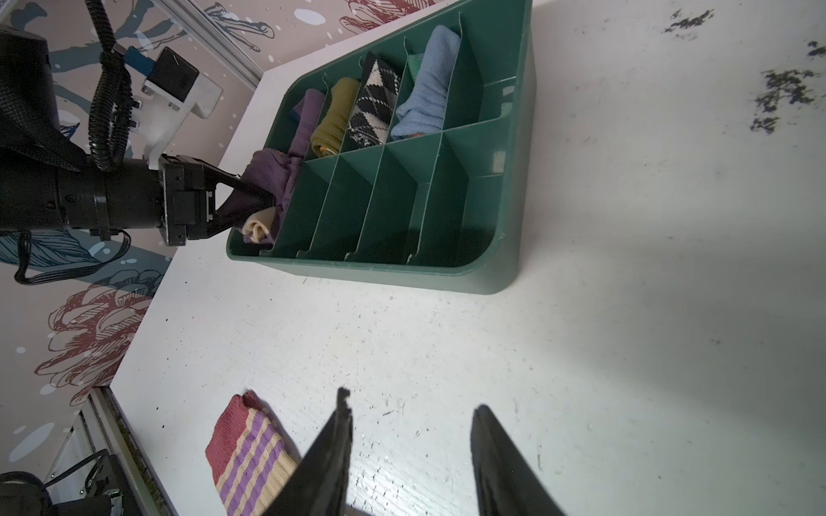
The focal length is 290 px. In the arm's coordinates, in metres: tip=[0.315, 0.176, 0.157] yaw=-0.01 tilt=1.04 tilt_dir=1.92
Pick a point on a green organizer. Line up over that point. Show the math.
Green organizer: at (405, 212)
Going straight down, the gripper lands at: (510, 413)
Error right in the image ≈ -0.070 m
Error up in the image ≈ 0.169 m
Image right, in the arm's axes = (cos(yaw), sin(yaw)) = (cos(-0.01), sin(-0.01)) = (1.000, -0.010)
Image up, in the arm's axes = (-sin(yaw), cos(yaw)) = (0.010, 1.000)
Move = error right × image right + error up × image up = -0.070 × (1.000, -0.010) + 0.169 × (0.010, 1.000) = (-0.068, 0.170) m
Goal = tip + move = (0.315, 0.176) + (-0.068, 0.170) = (0.247, 0.346) m
Distance to move = √((-0.068)² + 0.170²) = 0.183 m
Lined up before moving (within 0.02 m)? 0.183 ≥ 0.02, so no
